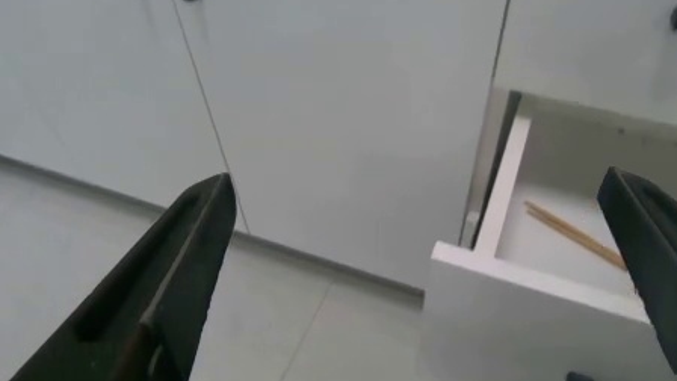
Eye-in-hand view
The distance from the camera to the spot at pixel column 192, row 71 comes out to 696 mm.
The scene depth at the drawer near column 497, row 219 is 435 mm.
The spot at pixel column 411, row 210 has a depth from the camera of 704 mm.
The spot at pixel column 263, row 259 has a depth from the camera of 1025 mm.
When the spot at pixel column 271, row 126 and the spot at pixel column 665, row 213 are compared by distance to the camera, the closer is the spot at pixel column 665, row 213.
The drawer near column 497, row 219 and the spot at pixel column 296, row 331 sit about 579 mm from each other.
